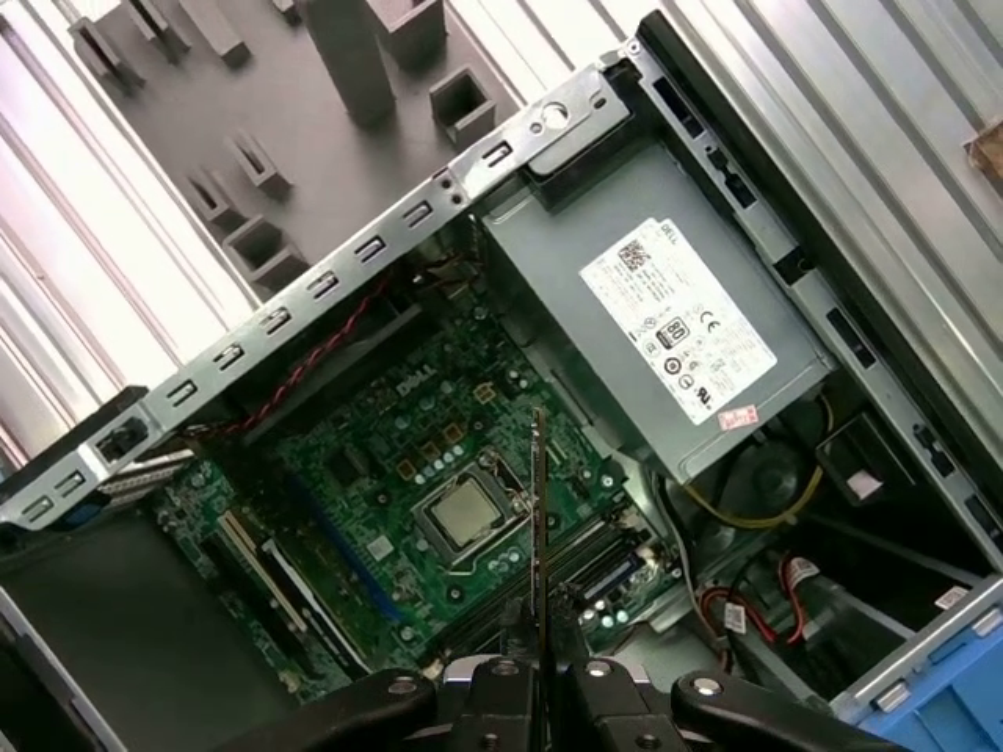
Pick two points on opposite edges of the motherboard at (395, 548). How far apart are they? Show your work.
True size ≈ 24.1 cm
Edges: (249, 634), (584, 438)
Size in the image = √((584 - 249)² + (634 - 438)²) = 388 px
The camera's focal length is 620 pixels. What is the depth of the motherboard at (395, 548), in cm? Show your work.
Distance from the camera = focal length · true size / size in the image = 620 · 24.1 / 388 = 38.5 cm
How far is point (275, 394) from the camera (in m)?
0.242
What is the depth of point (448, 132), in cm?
39.2
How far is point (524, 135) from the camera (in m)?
0.233
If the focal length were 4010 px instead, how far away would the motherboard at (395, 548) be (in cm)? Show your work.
Distance from the camera = focal length · true size / size in the image = 4010 · 24.1 / 388 = 249.1 cm
